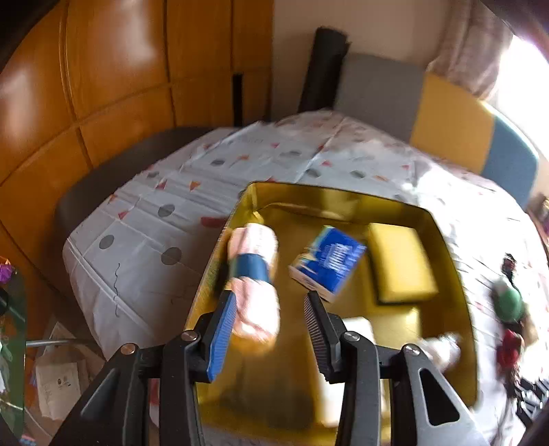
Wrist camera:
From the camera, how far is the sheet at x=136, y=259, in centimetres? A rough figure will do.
25 cm
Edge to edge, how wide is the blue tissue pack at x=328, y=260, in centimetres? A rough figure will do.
5 cm
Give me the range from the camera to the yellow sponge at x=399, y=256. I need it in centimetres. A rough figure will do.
21 cm
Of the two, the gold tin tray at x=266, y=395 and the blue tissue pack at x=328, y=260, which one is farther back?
The blue tissue pack
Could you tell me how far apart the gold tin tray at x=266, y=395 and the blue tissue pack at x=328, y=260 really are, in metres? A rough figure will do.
0.15 m
